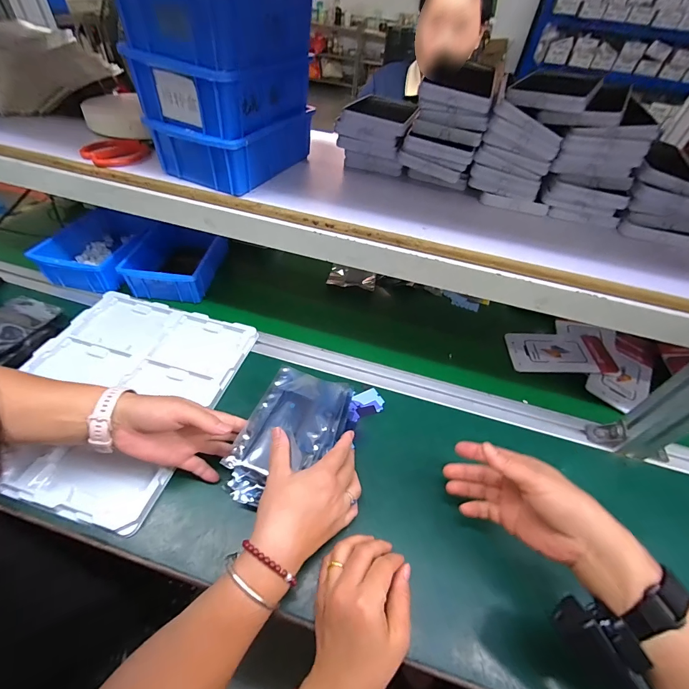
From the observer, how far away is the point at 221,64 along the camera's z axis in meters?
0.33

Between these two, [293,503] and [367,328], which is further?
[367,328]

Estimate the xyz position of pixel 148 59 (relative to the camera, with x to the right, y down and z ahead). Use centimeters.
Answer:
(-19.5, -28.4, 34.7)

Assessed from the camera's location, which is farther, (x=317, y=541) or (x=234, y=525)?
(x=234, y=525)

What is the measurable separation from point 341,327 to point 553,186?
0.41 meters

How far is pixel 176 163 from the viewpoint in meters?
0.43

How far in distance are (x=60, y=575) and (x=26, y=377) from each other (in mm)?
381

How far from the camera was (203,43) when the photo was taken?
0.32m

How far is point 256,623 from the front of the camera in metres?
0.31

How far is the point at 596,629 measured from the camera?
0.867ft

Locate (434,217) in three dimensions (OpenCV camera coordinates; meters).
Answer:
(0.130, -0.185, 0.507)

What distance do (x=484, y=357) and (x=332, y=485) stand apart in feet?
1.22

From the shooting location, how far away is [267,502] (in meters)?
0.34

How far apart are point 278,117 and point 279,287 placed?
31.2 cm

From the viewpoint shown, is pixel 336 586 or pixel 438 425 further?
pixel 438 425

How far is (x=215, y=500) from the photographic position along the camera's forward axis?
15.83 inches

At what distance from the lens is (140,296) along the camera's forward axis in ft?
1.98

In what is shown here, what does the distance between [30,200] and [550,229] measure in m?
1.04

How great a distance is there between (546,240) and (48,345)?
29.05 inches

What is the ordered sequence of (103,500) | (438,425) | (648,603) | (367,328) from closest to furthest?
1. (648,603)
2. (103,500)
3. (438,425)
4. (367,328)

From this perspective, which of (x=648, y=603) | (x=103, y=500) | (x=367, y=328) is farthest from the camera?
(x=367, y=328)

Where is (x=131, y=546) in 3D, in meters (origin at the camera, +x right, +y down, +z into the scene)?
(-0.222, 0.210, 0.363)

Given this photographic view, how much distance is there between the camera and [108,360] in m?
0.51
